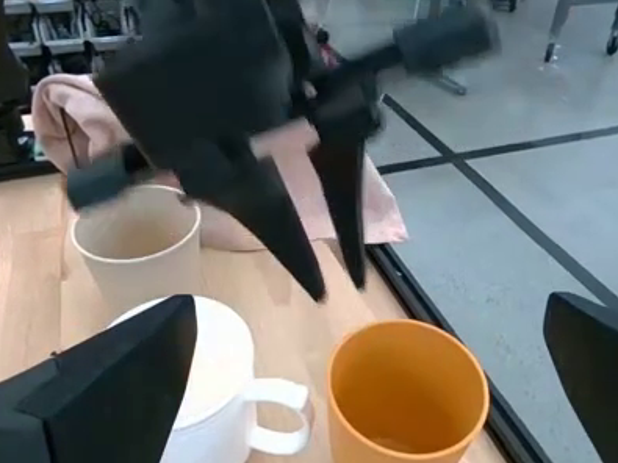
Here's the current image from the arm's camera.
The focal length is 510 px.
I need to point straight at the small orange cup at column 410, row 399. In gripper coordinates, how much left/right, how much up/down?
Right: 4.2 centimetres / down: 14.1 centimetres.

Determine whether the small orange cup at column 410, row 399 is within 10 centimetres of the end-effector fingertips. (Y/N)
N.

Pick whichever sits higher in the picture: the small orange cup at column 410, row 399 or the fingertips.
The fingertips.

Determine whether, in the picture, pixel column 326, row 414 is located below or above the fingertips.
Below.

